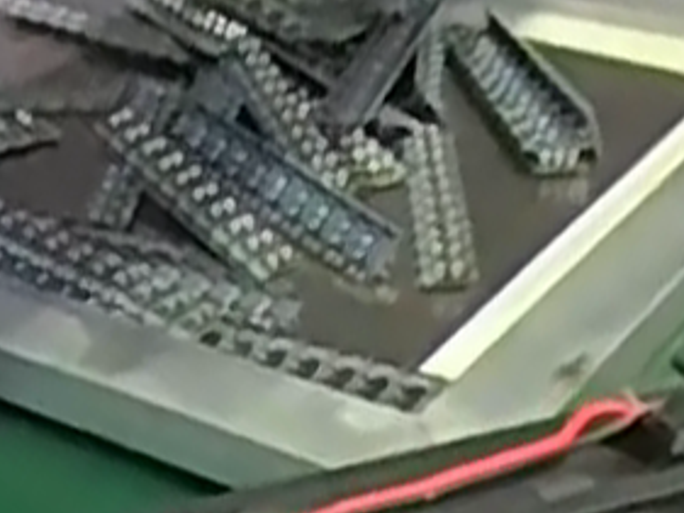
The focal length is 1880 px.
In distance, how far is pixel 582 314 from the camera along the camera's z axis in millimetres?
512

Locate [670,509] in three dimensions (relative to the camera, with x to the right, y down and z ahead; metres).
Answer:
(0.051, 0.039, 0.293)

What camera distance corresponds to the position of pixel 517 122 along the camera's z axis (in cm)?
67.0

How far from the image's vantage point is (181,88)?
69.3 centimetres

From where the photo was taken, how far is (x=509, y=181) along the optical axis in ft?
2.141

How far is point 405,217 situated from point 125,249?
9.7 cm

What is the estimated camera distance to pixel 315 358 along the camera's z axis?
551mm

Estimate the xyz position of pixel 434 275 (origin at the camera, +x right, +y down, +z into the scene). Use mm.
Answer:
(29, 6, 588)

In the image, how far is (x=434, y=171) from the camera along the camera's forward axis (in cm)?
64.6

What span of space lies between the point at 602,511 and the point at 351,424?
0.659 feet

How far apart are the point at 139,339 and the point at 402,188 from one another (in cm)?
15.2

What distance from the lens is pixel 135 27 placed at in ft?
2.479

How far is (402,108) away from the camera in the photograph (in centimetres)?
67.7

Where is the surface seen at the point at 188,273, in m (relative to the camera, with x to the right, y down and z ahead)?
(-0.047, 0.005, 0.576)

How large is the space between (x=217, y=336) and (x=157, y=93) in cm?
16.6

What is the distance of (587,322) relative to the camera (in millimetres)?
512
